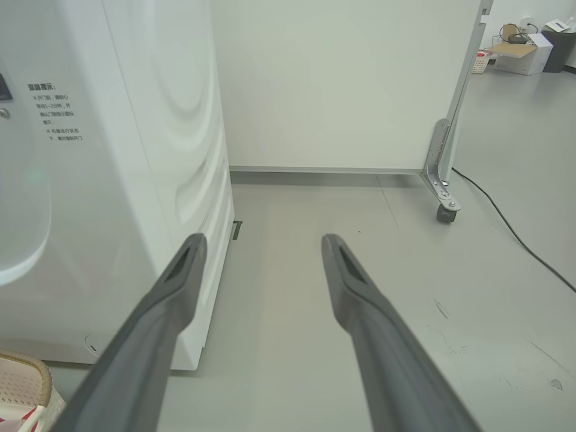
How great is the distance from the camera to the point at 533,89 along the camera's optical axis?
1926 mm

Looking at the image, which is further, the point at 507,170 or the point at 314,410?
the point at 507,170

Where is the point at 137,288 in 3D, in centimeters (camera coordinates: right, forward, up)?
(-17.3, 32.2, -8.4)

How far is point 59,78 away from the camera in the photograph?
185mm

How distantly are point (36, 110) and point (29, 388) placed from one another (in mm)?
395

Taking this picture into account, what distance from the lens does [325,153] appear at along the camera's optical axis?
89.0 cm

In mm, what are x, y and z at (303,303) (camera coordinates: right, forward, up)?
(30, 602, -175)

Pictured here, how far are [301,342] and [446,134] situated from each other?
0.682 m

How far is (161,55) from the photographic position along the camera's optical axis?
302 mm

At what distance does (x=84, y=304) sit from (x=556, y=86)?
2.729m

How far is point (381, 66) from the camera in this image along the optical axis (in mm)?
737

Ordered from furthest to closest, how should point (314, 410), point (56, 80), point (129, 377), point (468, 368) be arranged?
1. point (468, 368)
2. point (314, 410)
3. point (56, 80)
4. point (129, 377)

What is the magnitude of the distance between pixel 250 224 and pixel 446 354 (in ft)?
1.659

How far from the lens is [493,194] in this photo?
958mm

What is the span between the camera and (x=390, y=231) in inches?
31.61

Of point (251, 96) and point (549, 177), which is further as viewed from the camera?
point (549, 177)

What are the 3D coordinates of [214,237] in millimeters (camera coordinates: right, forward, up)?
(-144, 567, -42)

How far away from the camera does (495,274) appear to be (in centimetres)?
69.3

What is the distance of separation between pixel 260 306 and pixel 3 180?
1.496 feet

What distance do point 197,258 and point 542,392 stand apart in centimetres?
63.5

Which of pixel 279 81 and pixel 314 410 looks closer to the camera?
pixel 314 410

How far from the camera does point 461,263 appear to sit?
0.720 m

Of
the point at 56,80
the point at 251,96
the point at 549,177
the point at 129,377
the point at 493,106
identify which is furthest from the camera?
the point at 493,106
